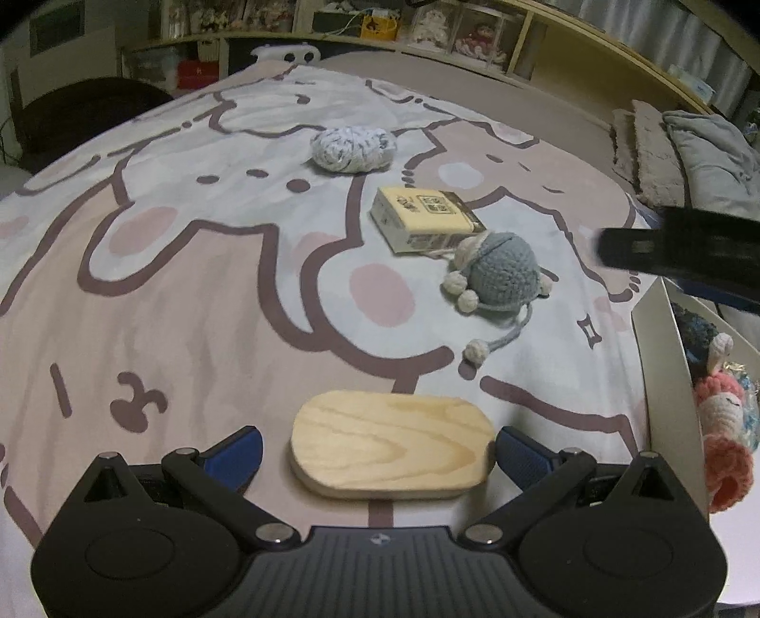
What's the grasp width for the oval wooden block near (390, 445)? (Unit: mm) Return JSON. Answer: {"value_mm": 42}
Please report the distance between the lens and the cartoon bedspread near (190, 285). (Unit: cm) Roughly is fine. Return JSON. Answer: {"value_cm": 18}
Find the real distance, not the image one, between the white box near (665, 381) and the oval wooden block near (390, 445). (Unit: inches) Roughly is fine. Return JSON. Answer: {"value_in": 8}
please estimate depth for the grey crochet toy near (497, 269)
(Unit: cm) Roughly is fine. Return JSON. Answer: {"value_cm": 20}
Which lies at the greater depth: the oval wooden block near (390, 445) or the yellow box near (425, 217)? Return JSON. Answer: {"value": "yellow box"}
